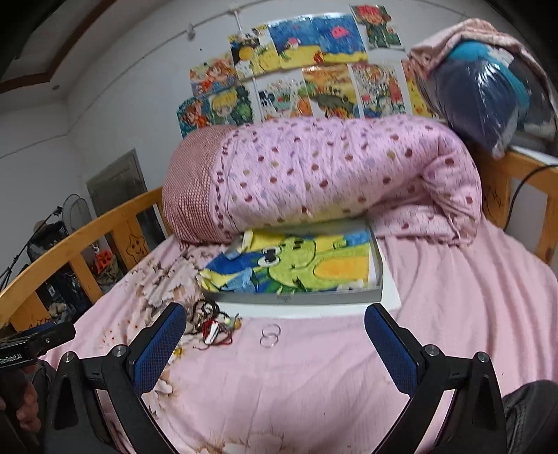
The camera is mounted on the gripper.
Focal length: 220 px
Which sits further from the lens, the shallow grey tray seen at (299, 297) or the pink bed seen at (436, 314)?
the shallow grey tray
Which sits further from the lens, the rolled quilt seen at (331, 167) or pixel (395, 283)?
the rolled quilt seen at (331, 167)
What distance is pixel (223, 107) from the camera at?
about 104 cm
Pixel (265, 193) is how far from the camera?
about 49 cm
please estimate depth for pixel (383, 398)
about 17 cm
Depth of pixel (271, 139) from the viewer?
about 54 cm
